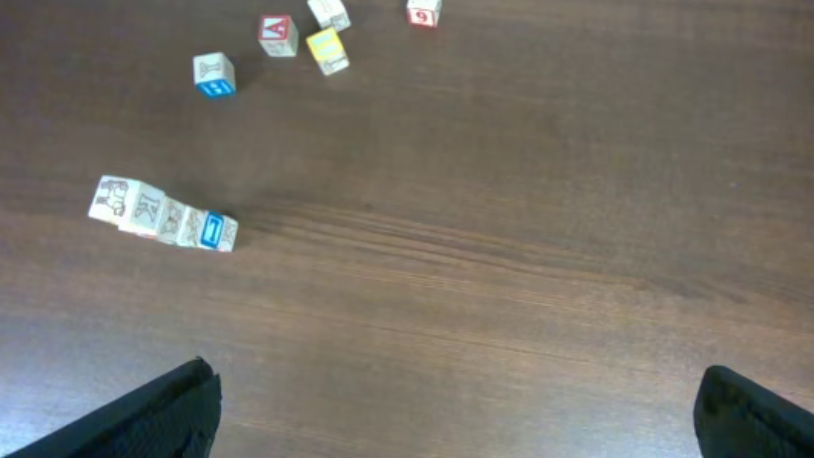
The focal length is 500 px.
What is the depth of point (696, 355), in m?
0.451
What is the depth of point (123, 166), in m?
0.509
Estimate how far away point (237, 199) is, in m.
0.498
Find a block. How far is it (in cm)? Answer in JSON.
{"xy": [277, 29], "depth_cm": 51.1}
